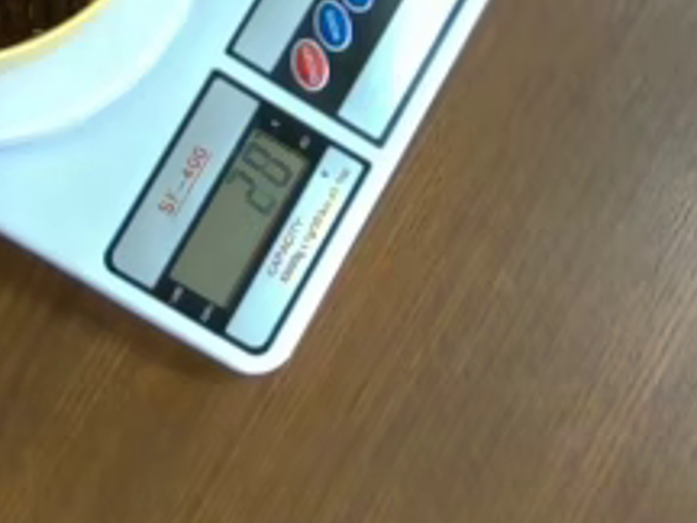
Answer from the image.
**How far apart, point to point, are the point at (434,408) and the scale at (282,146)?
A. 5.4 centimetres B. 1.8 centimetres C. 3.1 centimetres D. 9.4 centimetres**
D

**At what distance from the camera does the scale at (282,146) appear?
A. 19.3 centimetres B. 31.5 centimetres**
B

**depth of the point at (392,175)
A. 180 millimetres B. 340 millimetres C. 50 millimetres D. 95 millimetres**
B

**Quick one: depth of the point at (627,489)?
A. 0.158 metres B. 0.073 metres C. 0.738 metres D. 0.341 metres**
D

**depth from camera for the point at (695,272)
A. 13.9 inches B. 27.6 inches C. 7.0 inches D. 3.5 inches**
A

